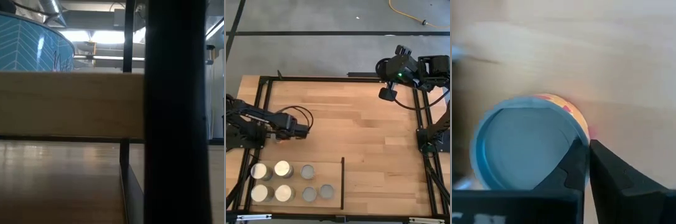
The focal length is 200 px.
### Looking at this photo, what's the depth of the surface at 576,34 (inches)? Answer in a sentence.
Along the camera's viewing axis, the surface at 576,34 is 4.8 inches out.

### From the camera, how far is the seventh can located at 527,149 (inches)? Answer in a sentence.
The estimated depth of the seventh can located at 527,149 from the camera is 4.8 inches.

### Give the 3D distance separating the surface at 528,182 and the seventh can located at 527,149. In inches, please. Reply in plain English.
Straight-line distance, the surface at 528,182 to the seventh can located at 527,149: 0.9 inches.

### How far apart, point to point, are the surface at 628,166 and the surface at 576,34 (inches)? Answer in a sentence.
From the surface at 628,166 to the surface at 576,34 it is 3.3 inches.

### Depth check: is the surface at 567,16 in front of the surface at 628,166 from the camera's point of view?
no

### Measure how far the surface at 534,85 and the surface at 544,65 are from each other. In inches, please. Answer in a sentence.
The segment joining the surface at 534,85 and the surface at 544,65 has a length of 0.6 inches.

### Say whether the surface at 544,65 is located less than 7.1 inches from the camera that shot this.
yes

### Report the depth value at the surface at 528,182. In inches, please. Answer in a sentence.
The camera's distance to the surface at 528,182 comes out to 5.0 inches.

